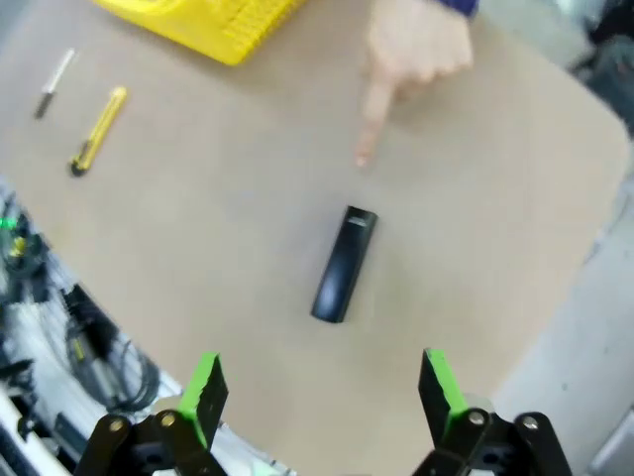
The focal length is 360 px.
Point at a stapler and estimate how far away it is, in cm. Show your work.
Position in the image: (344, 263)
Opposite edges: (324, 321), (363, 209)
Span in the image = √((363 - 324)² + (321 - 209)²) = 119 px
Real span ≈ 11.1 cm
Distance from the camera = focal length · real span / span in the image = 360 · 11.1 / 119 = 33.6 cm
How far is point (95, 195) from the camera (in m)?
0.430
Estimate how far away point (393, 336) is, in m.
0.364
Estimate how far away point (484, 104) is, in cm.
35.1
